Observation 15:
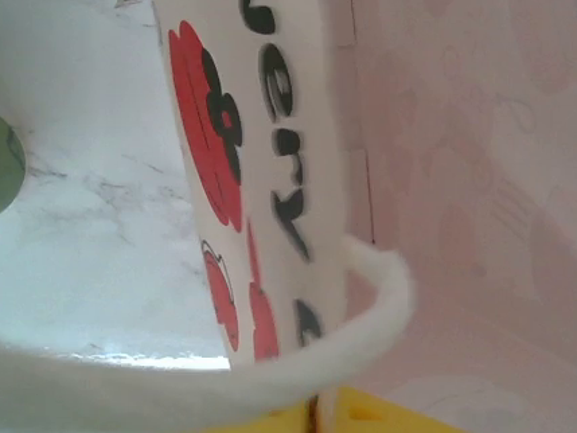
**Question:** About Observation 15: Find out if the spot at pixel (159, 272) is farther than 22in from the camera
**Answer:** No

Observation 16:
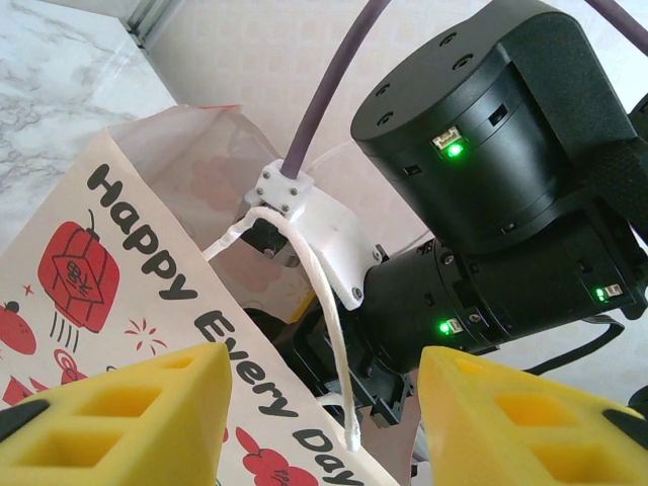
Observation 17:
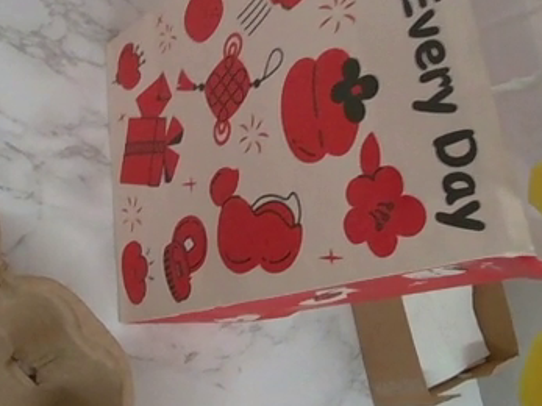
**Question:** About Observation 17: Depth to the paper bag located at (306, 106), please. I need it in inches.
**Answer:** 12.1in

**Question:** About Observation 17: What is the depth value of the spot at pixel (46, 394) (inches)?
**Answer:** 12.9in

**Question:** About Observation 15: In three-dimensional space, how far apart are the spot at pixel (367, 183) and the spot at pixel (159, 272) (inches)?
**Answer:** 5.5in

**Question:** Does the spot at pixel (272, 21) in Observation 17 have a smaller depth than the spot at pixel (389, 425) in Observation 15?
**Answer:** No

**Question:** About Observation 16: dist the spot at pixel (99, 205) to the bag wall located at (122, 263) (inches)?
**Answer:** 1.1in

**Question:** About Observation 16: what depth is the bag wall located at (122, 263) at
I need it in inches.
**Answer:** 7.1in

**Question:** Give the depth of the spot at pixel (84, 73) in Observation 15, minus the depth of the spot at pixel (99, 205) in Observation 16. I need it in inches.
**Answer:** 5.3in

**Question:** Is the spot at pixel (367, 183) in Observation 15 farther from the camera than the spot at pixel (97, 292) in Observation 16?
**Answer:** Yes

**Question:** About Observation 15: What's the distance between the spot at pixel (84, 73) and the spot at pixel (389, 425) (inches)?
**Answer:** 11.4in

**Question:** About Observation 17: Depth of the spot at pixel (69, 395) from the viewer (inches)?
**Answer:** 13.0in

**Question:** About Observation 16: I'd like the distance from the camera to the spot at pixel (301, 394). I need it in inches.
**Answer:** 7.0in

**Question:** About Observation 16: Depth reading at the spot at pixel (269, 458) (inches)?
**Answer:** 8.1in

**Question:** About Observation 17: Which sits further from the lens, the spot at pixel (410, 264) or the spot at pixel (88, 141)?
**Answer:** The spot at pixel (88, 141)

